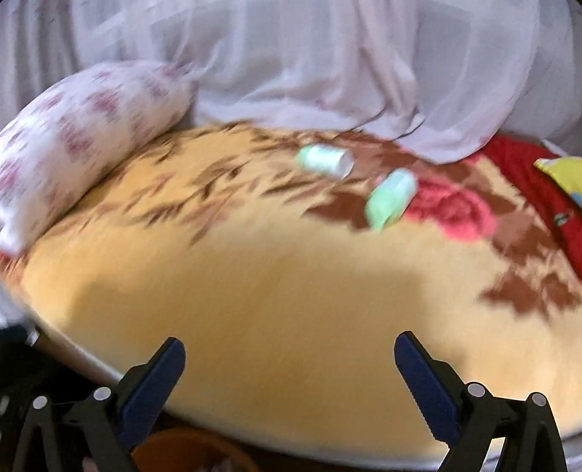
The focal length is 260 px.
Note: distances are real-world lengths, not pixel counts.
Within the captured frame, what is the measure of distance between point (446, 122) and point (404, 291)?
481mm

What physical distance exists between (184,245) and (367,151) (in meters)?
0.413

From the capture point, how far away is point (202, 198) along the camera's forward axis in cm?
37.8

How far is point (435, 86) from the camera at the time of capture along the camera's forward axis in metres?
0.475

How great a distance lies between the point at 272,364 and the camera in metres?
0.152

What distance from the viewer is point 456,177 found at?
43.0cm

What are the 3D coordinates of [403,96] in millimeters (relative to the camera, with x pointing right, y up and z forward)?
(236, 307, 464)

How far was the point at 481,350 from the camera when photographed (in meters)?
0.136

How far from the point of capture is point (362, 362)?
14.8 centimetres

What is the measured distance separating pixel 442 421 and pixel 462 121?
581 mm

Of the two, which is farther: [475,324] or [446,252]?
[446,252]

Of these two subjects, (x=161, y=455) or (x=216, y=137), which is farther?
(x=216, y=137)

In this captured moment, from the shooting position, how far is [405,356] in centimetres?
9.2

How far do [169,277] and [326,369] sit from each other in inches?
6.17

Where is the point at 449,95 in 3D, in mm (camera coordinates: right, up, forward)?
(362, 339, 459)

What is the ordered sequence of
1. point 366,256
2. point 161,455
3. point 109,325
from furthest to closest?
point 161,455 → point 366,256 → point 109,325

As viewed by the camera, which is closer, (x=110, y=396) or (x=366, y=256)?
(x=110, y=396)

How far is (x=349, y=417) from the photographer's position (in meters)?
0.124

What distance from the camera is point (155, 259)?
0.243 metres

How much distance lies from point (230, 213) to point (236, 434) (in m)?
0.272

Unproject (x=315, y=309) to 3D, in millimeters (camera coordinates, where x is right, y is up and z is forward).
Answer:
(19, -54, 186)

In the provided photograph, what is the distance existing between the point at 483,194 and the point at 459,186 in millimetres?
50

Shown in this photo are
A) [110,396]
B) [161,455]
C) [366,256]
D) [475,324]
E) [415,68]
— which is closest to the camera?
[110,396]
